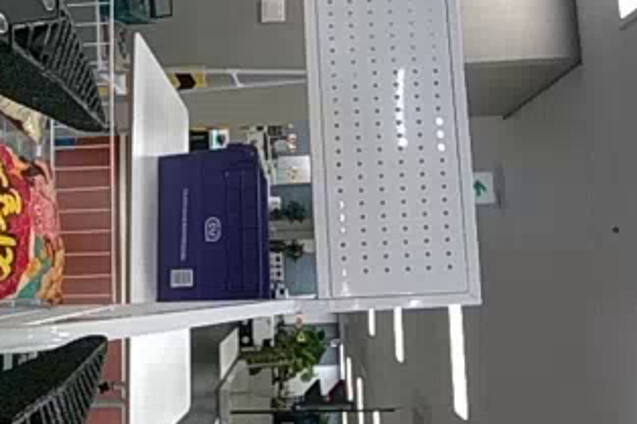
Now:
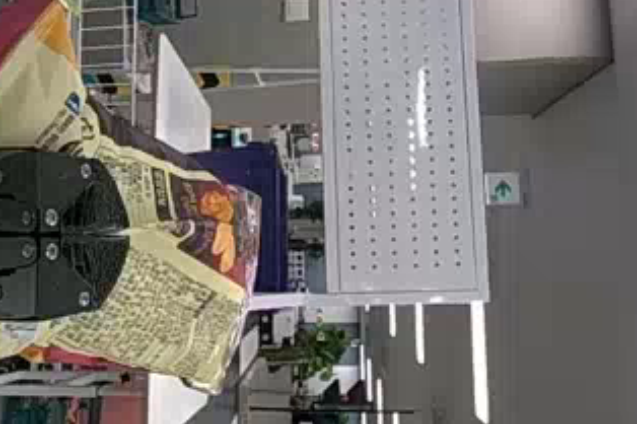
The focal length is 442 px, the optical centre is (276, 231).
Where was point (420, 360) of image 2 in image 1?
[400, 358]
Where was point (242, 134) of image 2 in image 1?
[219, 136]
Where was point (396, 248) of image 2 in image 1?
[388, 251]
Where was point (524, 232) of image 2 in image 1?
[499, 230]
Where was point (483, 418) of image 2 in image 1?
[463, 415]
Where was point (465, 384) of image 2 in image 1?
[444, 381]
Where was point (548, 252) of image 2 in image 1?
[522, 249]
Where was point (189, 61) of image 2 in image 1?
[165, 62]
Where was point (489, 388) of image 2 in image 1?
[468, 384]
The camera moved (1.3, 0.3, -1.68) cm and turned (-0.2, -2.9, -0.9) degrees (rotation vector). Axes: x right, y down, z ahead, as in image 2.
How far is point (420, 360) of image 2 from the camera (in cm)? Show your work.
In image 1: (400, 358)
Lens distortion: small
Without the rotation = (400, 358) rotated by (0.2, 2.9, 0.9) degrees = (422, 360)
Disparity in x = 422 − 420 = 2 px, too small to triangulate
Estimated depth ≈ 517.9 cm
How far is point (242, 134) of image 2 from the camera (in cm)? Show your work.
In image 1: (219, 136)
Lens distortion: small
Without the rotation = (219, 136) rotated by (0.2, 2.9, 0.9) degrees = (243, 134)
Disparity in x = 243 − 242 = 1 px, too small to triangulate
Estimated depth ≈ 340.2 cm
